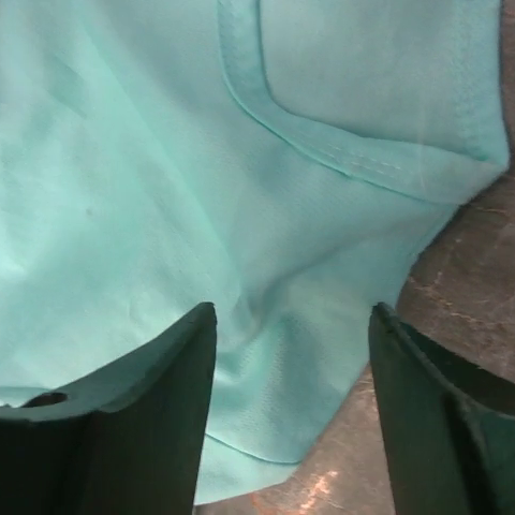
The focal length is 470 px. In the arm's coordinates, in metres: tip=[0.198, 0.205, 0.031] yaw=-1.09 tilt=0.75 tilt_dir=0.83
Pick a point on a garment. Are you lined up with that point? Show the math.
Garment: at (127, 160)
Spot straight below the gripper: (309, 295)
Offset right in the image ≈ -0.072 m
Offset up in the image ≈ 0.049 m
Image right, in the arm's axes = (cos(yaw), sin(yaw)) = (cos(-1.09), sin(-1.09)) = (0.462, -0.887)
Image up, in the arm's axes = (-sin(yaw), cos(yaw)) = (0.887, 0.462)
Move = offset right × image right + offset up × image up = -0.072 × (0.462, -0.887) + 0.049 × (0.887, 0.462) = (0.010, 0.087) m
New position = tip + move = (0.198, 0.205) + (0.010, 0.087) = (0.208, 0.292) m
Distance to move = √(0.010² + 0.087²) = 0.088 m
Lined up (within 0.02 m)? 0.088 ≥ 0.02, so no
